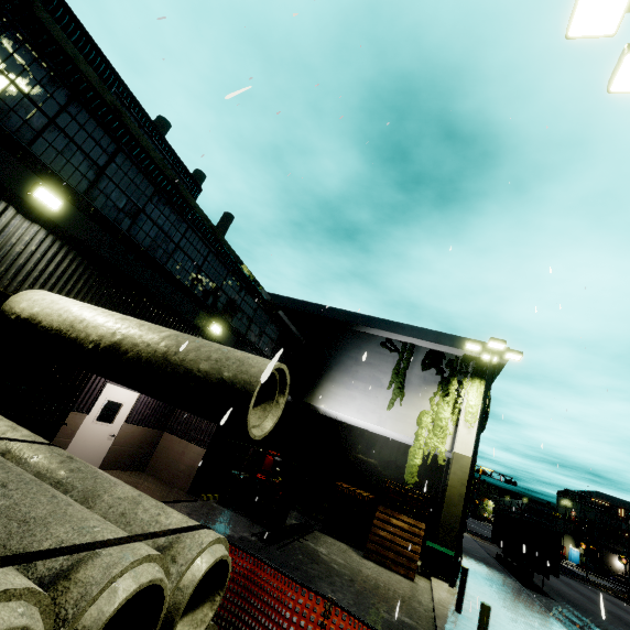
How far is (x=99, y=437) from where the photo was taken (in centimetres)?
1144

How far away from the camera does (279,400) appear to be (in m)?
5.40

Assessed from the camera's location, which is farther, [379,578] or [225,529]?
[379,578]

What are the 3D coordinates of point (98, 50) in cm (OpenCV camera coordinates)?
(-588, -724, 956)

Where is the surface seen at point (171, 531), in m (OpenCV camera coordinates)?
(-1.32, 2.00, 3.39)

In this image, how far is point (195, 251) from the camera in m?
10.6

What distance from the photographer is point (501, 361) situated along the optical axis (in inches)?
707

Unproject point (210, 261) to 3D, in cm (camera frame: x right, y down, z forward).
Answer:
(-330, -173, 1134)

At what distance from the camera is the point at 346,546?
1433 centimetres

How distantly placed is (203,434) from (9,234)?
9410 millimetres

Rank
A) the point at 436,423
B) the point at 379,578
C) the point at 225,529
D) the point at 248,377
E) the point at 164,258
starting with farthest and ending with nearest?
the point at 436,423
the point at 379,578
the point at 225,529
the point at 164,258
the point at 248,377

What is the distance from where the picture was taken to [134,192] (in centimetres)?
839

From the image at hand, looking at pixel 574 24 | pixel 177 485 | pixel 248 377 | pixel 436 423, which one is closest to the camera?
pixel 248 377

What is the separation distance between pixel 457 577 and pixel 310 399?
1040 centimetres

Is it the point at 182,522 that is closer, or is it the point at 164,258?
the point at 182,522

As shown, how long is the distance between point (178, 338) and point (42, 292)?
340cm

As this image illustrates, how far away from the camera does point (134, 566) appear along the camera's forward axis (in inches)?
107

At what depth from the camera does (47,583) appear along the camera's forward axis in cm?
249

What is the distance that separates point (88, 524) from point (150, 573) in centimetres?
66

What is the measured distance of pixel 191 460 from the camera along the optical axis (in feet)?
43.5

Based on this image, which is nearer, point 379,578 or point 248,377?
point 248,377

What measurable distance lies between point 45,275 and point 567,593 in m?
38.1

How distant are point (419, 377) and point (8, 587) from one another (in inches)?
750
